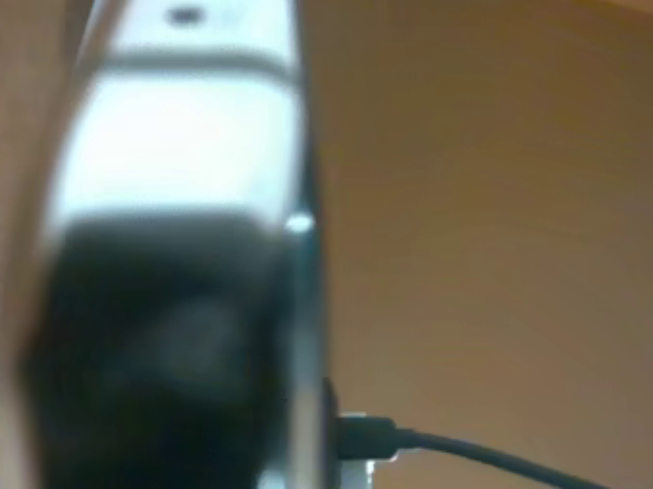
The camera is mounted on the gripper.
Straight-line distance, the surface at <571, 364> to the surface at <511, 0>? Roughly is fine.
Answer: About 45cm.
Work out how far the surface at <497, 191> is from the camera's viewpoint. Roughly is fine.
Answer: About 81cm.
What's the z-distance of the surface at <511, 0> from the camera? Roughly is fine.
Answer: About 80cm.
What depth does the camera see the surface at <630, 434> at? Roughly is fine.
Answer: About 81cm.
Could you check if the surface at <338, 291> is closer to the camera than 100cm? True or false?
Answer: True.
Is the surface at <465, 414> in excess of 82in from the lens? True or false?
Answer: False.
